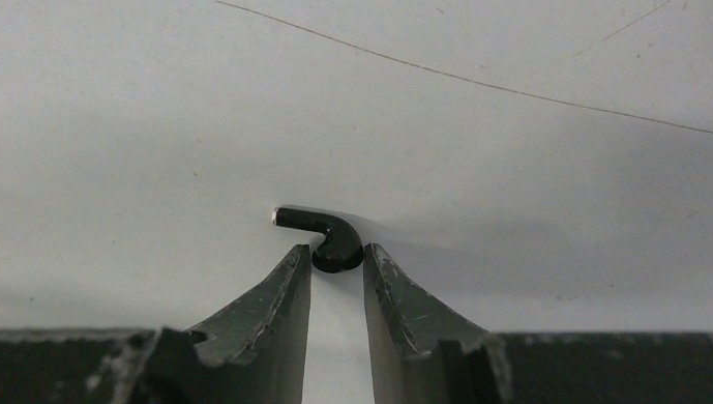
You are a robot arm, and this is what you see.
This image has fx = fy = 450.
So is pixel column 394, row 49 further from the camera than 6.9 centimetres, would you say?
yes
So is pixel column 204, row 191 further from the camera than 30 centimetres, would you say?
no
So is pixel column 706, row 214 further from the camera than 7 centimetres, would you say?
yes
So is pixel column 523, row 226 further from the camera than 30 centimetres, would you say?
no
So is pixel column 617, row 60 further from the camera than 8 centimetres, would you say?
yes
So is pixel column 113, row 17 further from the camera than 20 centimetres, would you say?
no
